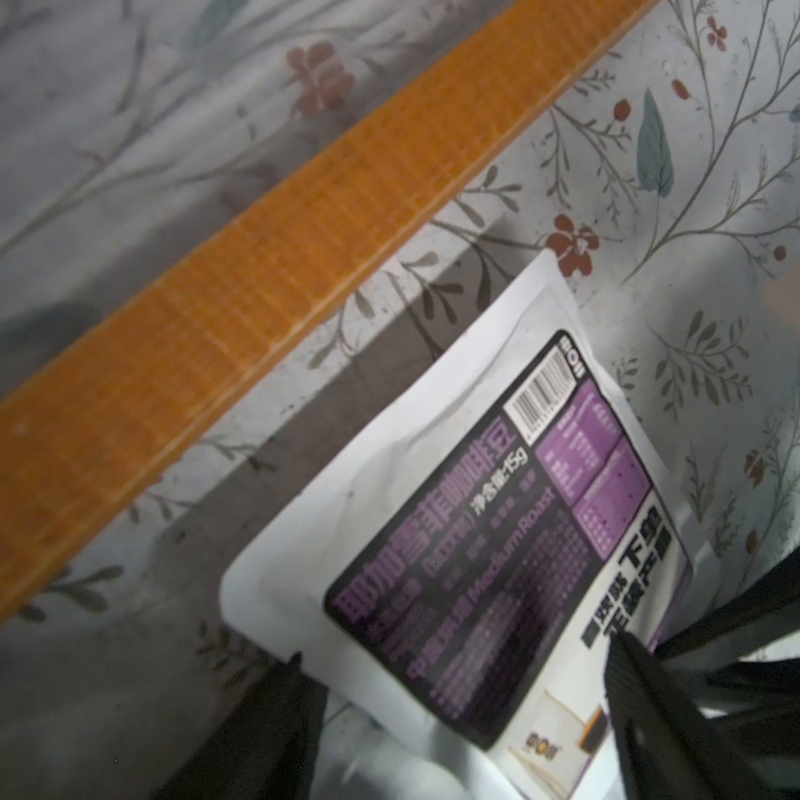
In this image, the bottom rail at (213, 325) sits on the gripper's left.
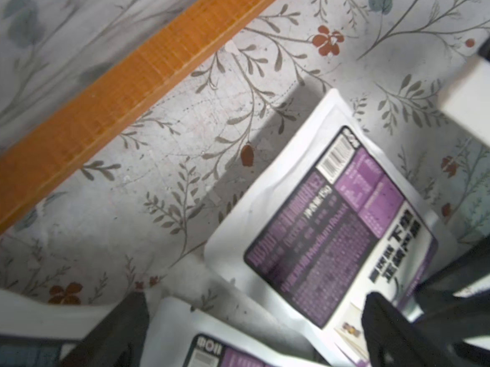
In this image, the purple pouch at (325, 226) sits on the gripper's right.
